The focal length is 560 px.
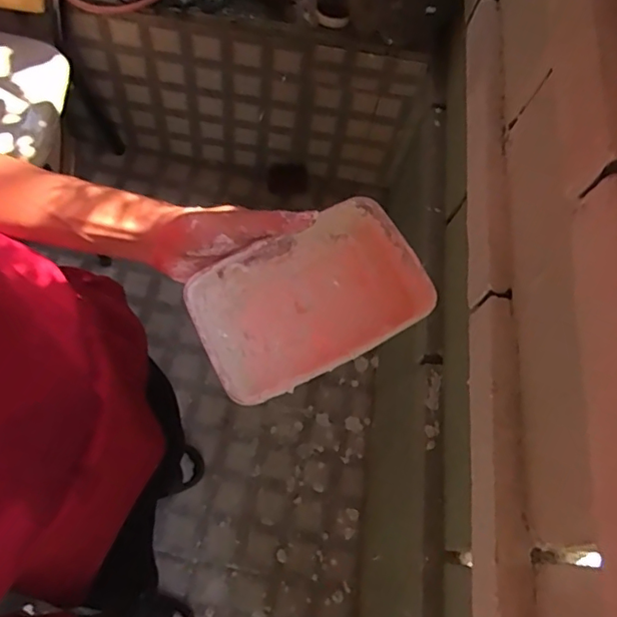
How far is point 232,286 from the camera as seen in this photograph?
44.9cm

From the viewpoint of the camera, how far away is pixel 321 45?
1294 mm

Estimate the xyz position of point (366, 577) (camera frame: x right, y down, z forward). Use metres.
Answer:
(0.138, 0.643, 1.358)

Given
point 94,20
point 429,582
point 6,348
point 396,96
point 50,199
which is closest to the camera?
point 6,348

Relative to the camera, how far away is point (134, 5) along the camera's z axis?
1244 mm

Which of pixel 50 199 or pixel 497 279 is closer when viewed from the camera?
pixel 50 199

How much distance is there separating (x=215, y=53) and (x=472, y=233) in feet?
2.67

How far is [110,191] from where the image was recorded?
1.441ft

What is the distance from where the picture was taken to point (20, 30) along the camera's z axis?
1.28 metres

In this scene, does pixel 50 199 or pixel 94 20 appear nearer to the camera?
pixel 50 199

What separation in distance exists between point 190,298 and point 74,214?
114 mm

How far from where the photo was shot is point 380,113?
1471 mm

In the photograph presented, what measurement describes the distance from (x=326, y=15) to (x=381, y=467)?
1097mm

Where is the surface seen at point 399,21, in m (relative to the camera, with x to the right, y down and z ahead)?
(0.197, -0.624, 1.213)

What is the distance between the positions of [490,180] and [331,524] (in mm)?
937

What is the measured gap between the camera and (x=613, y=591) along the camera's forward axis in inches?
18.66

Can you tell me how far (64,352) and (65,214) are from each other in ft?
0.35

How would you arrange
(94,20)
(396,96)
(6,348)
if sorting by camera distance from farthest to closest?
1. (396,96)
2. (94,20)
3. (6,348)

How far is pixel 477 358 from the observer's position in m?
0.79

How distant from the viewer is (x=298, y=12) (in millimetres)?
1266

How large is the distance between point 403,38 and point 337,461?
1.03m

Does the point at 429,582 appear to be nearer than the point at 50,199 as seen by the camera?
No

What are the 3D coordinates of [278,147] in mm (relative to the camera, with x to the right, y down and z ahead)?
(-87, -472, 1646)
